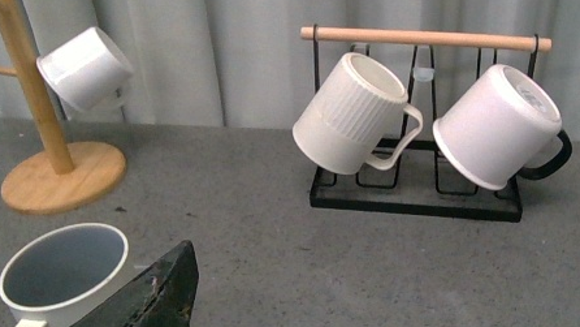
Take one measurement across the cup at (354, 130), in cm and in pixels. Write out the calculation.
Actual span ≈ 11.4 cm
Opposite edges: (327, 170), (393, 76)
Span in pixels = √((393 − 327)² + (170 − 76)²) = 115 px
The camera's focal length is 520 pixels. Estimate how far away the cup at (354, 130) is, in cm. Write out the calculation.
Depth = focal length × actual span ÷ span in pixels = 520 × 11.4 ÷ 115 = 51.5 cm
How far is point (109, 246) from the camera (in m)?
0.39
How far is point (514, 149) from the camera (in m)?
0.47
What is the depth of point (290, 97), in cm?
68.5
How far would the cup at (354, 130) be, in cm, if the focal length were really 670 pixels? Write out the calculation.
Depth = focal length × actual span ÷ span in pixels = 670 × 11.4 ÷ 115 = 66.4 cm
